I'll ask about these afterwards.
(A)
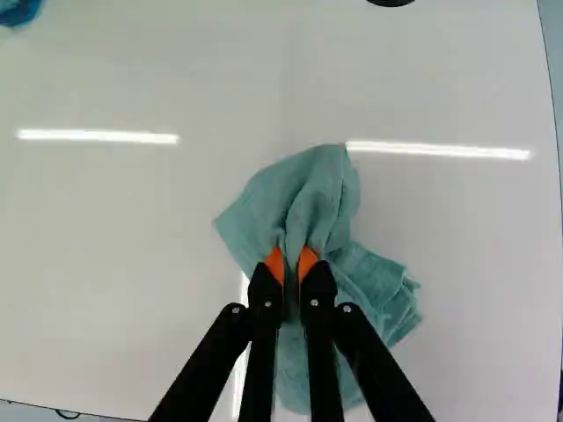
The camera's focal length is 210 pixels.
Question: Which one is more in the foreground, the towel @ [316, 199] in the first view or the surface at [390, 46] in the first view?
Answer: From the camera's viewpoint, the closer of the towel @ [316, 199] in the first view and the surface at [390, 46] in the first view is the towel @ [316, 199] in the first view.

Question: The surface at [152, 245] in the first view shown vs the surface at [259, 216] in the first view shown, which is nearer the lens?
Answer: Of the surface at [152, 245] in the first view shown and the surface at [259, 216] in the first view shown, the lower depth value goes to the surface at [259, 216] in the first view shown.

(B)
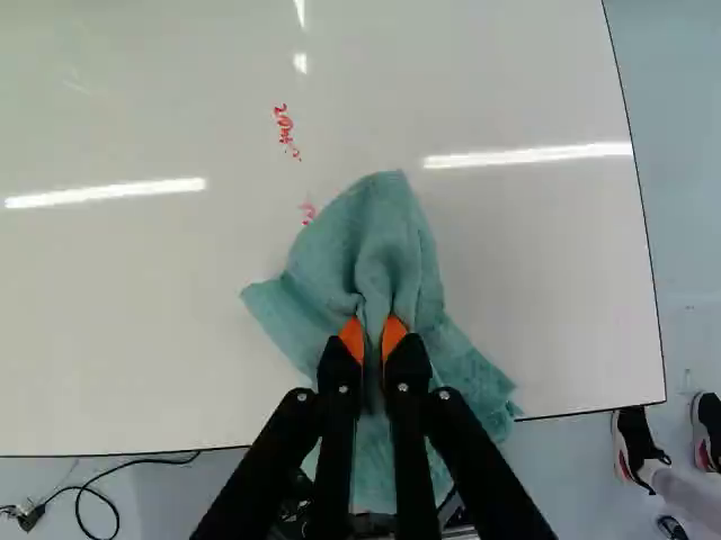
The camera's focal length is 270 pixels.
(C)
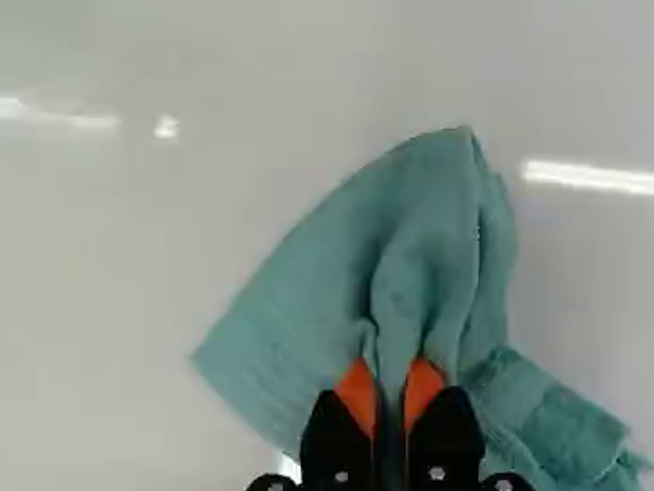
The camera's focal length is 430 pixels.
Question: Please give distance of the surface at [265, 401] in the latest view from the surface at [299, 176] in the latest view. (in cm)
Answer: The distance of the surface at [265, 401] in the latest view from the surface at [299, 176] in the latest view is about 10.8 cm.

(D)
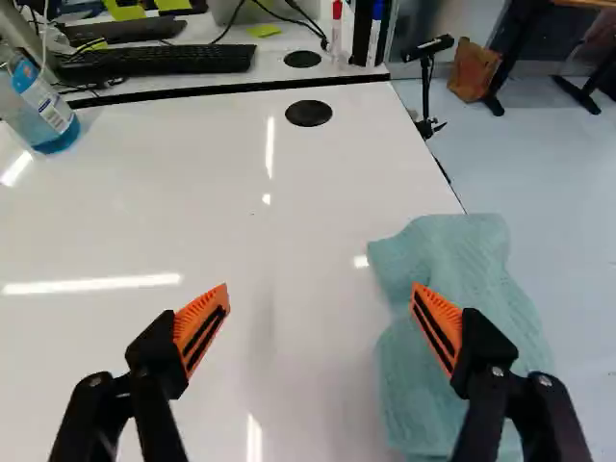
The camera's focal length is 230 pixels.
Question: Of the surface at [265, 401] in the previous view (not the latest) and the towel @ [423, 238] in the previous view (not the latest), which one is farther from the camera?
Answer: Checking the towel @ [423, 238] in the previous view (not the latest) against the surface at [265, 401] in the previous view (not the latest), the farther from the camera turns out to be the surface at [265, 401] in the previous view (not the latest).

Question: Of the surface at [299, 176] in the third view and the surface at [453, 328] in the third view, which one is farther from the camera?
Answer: Of the pair the surface at [453, 328] in the third view and the surface at [299, 176] in the third view, the one farther out is the surface at [299, 176] in the third view.

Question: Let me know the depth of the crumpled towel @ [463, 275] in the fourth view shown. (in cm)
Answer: By my estimate, the crumpled towel @ [463, 275] in the fourth view shown is 20.6 cm from the camera.

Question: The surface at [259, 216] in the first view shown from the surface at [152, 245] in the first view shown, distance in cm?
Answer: The surface at [152, 245] in the first view shown lies at a distance from the surface at [259, 216] in the first view shown of about 12.2 cm.

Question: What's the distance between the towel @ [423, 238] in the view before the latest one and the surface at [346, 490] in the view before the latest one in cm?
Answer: The towel @ [423, 238] in the view before the latest one and the surface at [346, 490] in the view before the latest one sit about 8.9 cm from each other.

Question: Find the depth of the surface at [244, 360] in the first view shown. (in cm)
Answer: From where the picture was taken, the surface at [244, 360] in the first view shown is about 19.3 cm away.

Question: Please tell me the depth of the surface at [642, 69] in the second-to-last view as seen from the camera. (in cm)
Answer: Along the camera's viewing axis, the surface at [642, 69] in the second-to-last view is 21.1 cm out.

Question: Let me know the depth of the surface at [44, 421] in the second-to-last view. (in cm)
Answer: The image puts the surface at [44, 421] in the second-to-last view at a depth of 20.6 cm.

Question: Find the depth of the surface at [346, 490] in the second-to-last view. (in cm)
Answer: From where the picture was taken, the surface at [346, 490] in the second-to-last view is about 11.3 cm away.

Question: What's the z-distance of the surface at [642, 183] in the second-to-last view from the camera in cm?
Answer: The z-distance from the camera to the surface at [642, 183] in the second-to-last view is 20.1 cm.

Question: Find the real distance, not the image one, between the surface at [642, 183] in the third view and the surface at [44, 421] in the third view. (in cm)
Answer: The direct distance between the surface at [642, 183] in the third view and the surface at [44, 421] in the third view works out to 30.6 cm.

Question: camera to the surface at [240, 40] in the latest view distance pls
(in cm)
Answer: Along the camera's viewing axis, the surface at [240, 40] in the latest view is 57.4 cm out.

